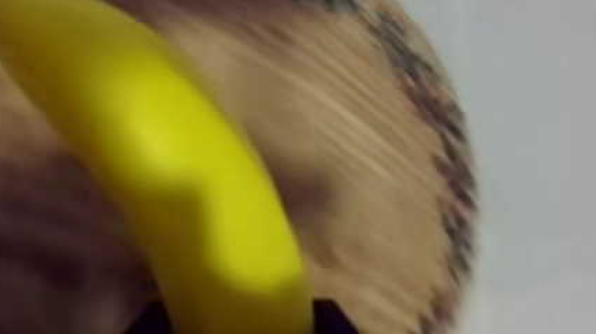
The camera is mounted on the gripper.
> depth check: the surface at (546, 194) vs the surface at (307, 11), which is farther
The surface at (546, 194)
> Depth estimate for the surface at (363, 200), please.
24.5 cm
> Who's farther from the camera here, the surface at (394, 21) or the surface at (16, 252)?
The surface at (394, 21)
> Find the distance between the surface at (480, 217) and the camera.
28.1 cm
